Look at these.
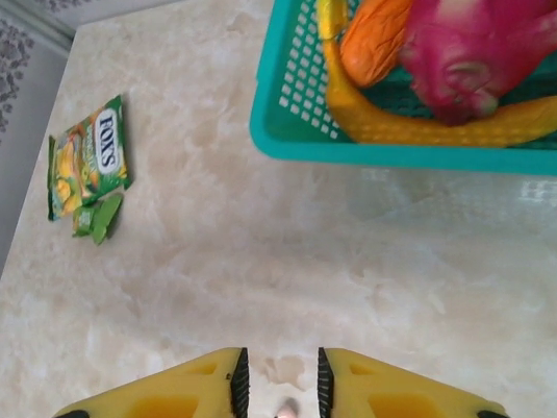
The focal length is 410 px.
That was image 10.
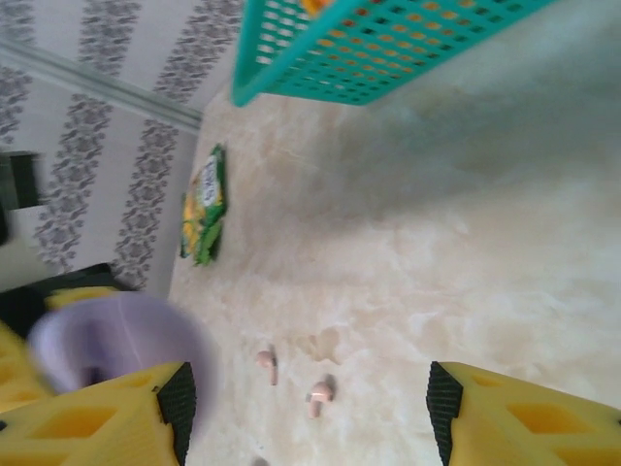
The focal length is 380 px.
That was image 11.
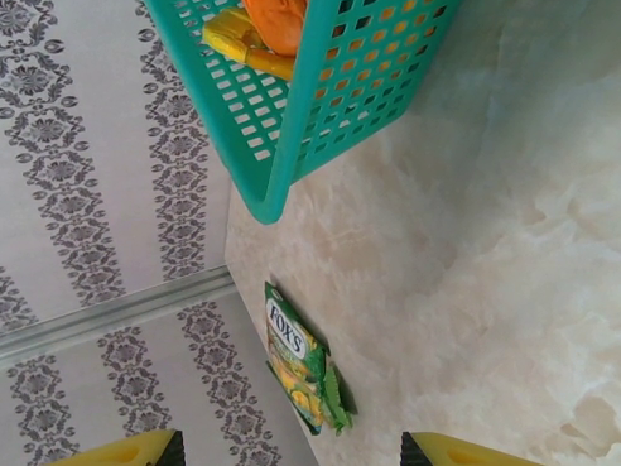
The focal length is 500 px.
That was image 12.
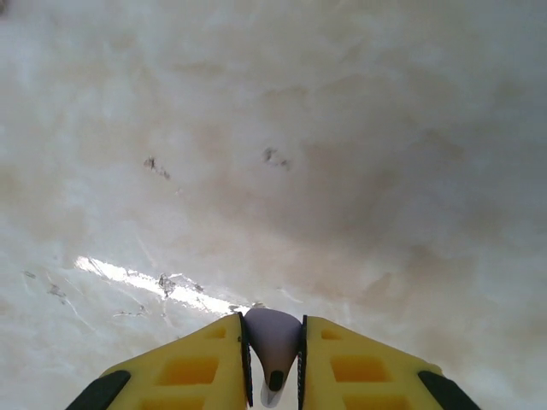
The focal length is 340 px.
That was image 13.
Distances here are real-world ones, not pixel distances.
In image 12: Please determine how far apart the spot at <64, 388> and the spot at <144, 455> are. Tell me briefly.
Just about 769 mm.
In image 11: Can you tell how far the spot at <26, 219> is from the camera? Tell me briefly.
Depth: 667 mm.
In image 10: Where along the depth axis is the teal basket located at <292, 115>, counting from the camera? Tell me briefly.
Somewhere near 332 mm.
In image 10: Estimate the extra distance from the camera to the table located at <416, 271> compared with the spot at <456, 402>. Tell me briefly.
264 mm more distance.
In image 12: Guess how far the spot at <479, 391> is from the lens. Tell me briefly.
320 mm.
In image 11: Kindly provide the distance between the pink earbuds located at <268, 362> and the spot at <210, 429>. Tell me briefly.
Estimated: 162 mm.
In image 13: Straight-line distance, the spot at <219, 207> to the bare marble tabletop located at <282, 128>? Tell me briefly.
Somewhere around 44 mm.
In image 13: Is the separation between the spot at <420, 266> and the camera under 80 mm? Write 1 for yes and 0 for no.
0
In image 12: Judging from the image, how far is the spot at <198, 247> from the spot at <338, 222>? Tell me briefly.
About 403 mm, straight-line.
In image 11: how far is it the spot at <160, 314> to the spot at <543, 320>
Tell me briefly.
About 164 mm apart.
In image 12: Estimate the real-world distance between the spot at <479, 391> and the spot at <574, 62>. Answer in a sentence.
They're about 205 mm apart.
